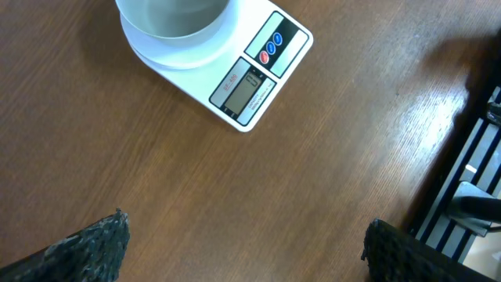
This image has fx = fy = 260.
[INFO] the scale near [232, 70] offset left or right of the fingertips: 2.3 centimeters to the left
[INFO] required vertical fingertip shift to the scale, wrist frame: 1.5 centimeters up
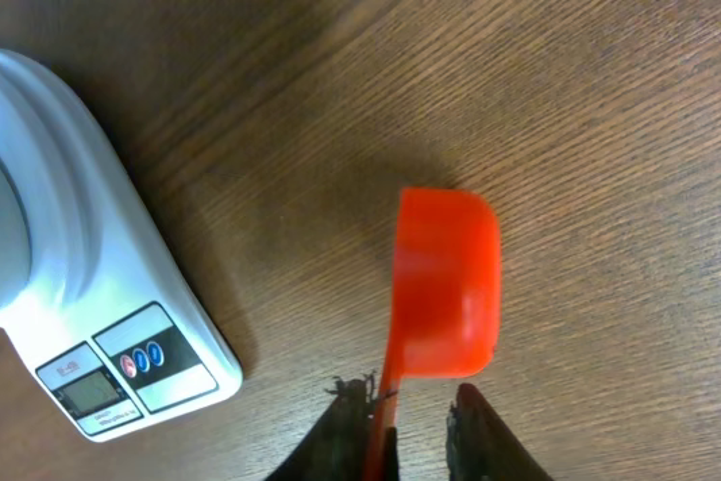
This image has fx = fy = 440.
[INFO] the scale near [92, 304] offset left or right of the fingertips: 17.3 centimeters to the left
